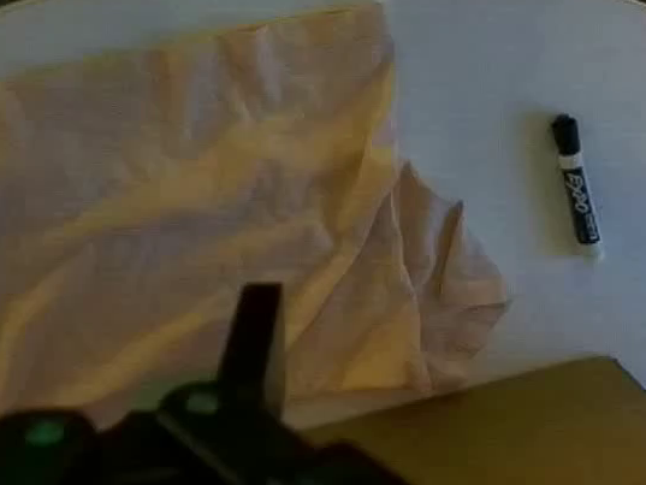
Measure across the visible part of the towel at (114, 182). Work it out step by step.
Physical size ≈ 23.7 cm
Opposite edges: (91, 57), (151, 378)
Size in the image = √((151 − 91)² + (378 − 57)²) = 327 px
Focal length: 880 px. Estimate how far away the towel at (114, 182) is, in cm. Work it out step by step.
Depth = focal length × physical size / size in the image = 880 × 23.7 / 327 = 63.8 cm
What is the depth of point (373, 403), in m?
0.696
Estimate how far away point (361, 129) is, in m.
0.611
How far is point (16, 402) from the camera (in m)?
0.633
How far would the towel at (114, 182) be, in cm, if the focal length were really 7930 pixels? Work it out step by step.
Depth = focal length × physical size / size in the image = 7930 × 23.7 / 327 = 574.7 cm
